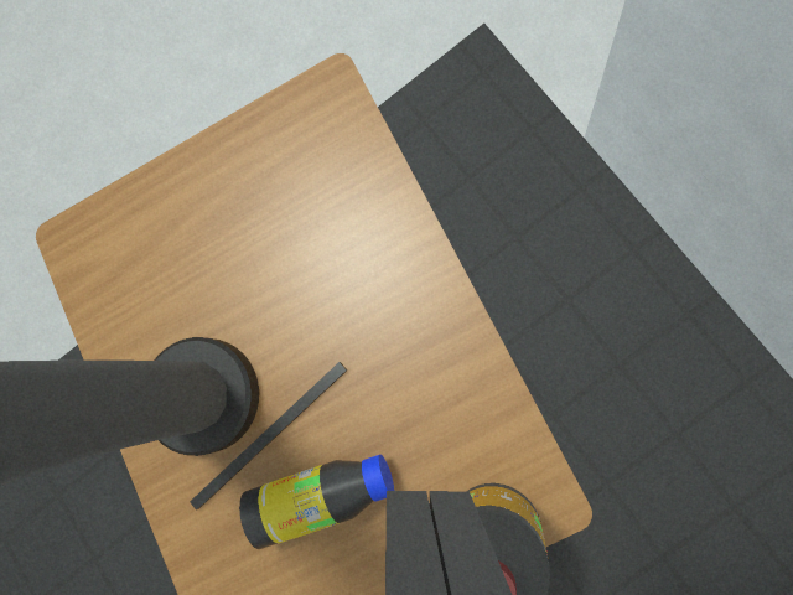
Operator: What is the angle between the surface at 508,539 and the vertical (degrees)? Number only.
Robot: 37
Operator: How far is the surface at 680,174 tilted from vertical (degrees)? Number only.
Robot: 0
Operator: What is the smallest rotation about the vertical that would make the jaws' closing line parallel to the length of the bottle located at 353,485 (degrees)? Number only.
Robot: 20
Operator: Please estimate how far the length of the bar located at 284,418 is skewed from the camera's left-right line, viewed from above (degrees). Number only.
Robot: 42
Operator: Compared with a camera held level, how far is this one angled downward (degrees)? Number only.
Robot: 78
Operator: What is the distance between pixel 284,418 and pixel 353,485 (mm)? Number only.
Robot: 83
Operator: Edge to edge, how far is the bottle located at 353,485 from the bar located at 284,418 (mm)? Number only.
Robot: 21
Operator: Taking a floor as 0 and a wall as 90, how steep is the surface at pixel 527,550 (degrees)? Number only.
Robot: 54
